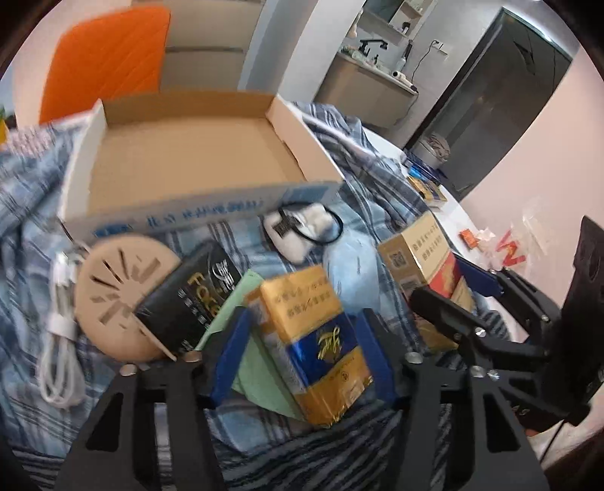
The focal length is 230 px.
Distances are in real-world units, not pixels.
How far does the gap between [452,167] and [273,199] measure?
11.234ft

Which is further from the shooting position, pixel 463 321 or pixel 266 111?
pixel 266 111

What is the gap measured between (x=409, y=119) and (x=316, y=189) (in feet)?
6.23

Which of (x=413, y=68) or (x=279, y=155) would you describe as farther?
(x=413, y=68)

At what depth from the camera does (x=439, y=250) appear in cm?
13.7

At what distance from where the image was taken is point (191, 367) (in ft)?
0.22

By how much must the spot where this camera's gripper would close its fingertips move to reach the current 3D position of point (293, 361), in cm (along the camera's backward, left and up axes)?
(2.9, 0.3, -1.7)

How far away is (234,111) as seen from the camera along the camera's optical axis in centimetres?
26.1

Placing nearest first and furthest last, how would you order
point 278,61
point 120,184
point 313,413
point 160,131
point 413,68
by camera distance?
point 313,413 < point 120,184 < point 160,131 < point 278,61 < point 413,68

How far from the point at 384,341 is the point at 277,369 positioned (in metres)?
0.06

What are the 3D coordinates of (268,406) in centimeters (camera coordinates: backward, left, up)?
(-10.1, 1.7, -8.1)

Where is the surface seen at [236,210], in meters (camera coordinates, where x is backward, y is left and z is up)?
(-0.175, 0.050, 0.032)

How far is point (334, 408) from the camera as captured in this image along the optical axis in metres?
0.10

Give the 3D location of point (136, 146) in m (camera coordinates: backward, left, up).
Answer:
(-0.183, 0.176, 0.113)

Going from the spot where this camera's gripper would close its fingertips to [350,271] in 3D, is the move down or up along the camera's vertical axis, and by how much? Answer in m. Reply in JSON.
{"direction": "up", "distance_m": 0.020}

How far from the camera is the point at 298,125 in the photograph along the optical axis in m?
0.25

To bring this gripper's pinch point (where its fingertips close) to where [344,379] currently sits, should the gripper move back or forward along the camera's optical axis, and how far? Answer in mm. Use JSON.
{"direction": "back", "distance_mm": 18}

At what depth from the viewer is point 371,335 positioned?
0.09 m

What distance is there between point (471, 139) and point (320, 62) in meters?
2.57

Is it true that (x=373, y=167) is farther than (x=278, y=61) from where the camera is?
No

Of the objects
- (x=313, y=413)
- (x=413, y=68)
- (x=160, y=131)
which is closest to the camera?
(x=313, y=413)

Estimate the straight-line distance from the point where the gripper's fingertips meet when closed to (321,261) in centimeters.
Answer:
6.7

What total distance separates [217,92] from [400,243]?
27.3cm

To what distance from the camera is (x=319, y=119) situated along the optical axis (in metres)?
0.36

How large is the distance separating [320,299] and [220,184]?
14.6cm

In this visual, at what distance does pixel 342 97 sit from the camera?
3.777ft

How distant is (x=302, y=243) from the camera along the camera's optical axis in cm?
17.1
